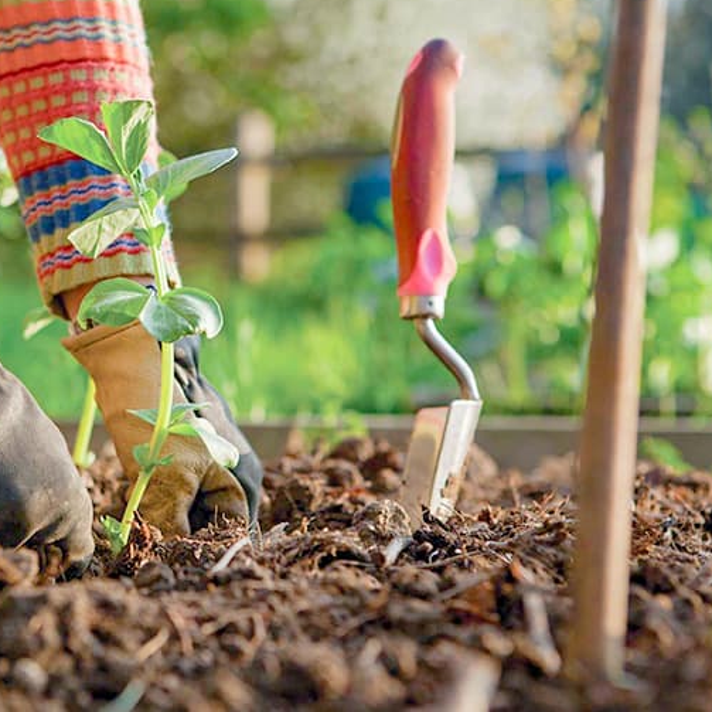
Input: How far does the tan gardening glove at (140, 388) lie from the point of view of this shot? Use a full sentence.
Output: The tan gardening glove at (140, 388) appears at a camera distance of 0.928m.
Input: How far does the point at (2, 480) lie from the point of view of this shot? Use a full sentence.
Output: The point at (2, 480) appears at a camera distance of 0.803m.
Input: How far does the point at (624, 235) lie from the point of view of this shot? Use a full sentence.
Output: The point at (624, 235) appears at a camera distance of 0.658m.
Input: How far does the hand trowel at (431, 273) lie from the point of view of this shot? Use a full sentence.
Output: The hand trowel at (431, 273) appears at a camera distance of 0.957m.
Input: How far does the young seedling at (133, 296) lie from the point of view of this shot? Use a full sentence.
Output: The young seedling at (133, 296) appears at a camera distance of 0.834m.
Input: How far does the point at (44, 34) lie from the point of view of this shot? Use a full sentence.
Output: The point at (44, 34) appears at a camera distance of 0.969m.
